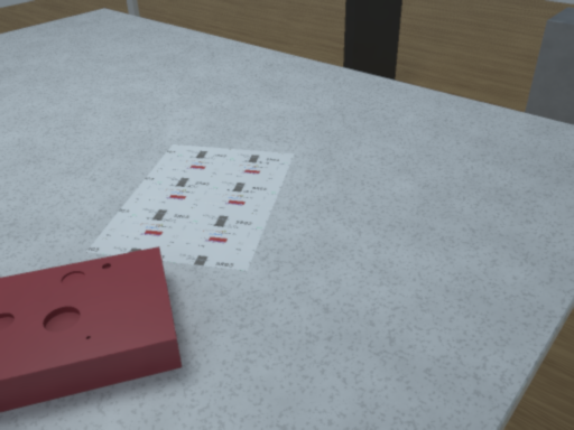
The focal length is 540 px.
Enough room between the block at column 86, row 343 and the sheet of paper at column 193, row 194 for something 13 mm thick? Yes.
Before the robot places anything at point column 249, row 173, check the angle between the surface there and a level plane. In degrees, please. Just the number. 0
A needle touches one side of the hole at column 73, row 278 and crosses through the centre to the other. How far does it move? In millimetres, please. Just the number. 25
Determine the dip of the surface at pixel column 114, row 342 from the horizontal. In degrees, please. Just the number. 0
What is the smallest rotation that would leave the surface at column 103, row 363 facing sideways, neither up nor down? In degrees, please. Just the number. 0
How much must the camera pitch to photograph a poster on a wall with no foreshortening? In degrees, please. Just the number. 35
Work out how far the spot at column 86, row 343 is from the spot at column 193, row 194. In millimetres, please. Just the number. 326
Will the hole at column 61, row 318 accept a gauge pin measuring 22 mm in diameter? Yes.
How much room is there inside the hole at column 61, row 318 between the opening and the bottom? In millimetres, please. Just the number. 8
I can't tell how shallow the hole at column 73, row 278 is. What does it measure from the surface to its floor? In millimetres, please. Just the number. 3
